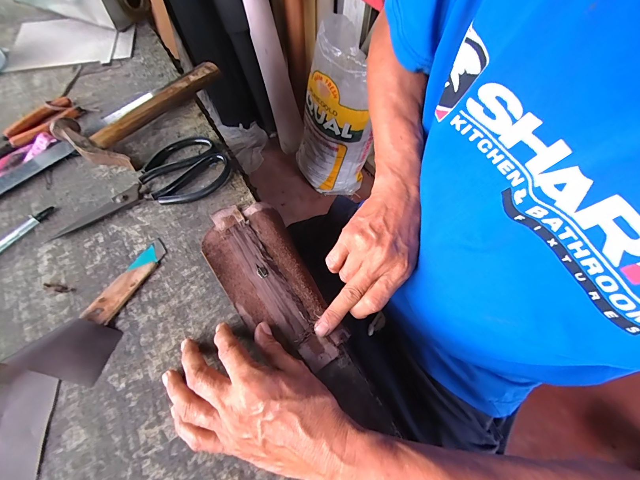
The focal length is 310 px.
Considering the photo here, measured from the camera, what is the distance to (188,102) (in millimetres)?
482

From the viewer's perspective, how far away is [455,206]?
0.276m

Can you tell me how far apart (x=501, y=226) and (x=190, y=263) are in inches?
12.00

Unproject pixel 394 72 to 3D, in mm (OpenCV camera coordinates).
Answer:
(84, -187, 346)

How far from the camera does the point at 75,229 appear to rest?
0.359m

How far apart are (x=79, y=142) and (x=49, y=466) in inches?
13.87

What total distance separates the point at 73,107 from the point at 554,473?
684 mm

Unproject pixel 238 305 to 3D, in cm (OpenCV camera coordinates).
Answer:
(-8.3, 6.7, 31.5)

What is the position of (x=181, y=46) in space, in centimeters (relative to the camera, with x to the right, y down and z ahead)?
(-60.5, -84.4, 134.6)

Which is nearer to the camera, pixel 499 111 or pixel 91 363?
pixel 499 111

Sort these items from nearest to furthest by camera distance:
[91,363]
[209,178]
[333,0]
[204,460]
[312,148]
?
1. [204,460]
2. [91,363]
3. [209,178]
4. [312,148]
5. [333,0]

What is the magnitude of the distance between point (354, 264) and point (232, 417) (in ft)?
0.532

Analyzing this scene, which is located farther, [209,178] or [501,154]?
[209,178]

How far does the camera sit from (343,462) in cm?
20.8

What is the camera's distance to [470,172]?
0.858 feet

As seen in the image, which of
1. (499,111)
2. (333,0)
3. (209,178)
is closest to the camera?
(499,111)

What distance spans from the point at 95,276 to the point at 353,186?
123.7cm

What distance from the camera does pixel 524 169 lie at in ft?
0.730

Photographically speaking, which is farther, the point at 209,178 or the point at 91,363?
the point at 209,178

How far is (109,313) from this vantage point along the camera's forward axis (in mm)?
308

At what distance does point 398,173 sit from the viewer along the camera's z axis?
0.316 metres

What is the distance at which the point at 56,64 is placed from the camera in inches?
20.88

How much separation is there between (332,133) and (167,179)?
81.2 centimetres
